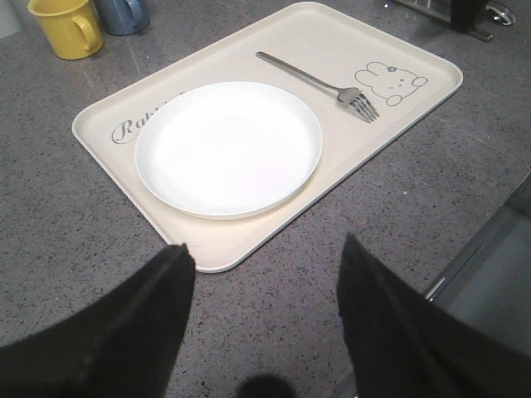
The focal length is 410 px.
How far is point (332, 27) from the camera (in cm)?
55.5
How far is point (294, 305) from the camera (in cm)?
31.1
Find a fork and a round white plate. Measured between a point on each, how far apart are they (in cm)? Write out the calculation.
Fork: pixel (351, 95), depth ≈ 44.6 cm
Round white plate: pixel (229, 148), depth ≈ 41.4 cm
Gap across the image ≈ 14.4 cm
Depth gap = 44.6 − 41.4 = 3.2 cm
Distance = √(gap across the image² + depth gap²) = √(14.4² + 3.2²) = 14.8 cm
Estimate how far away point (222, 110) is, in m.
0.45
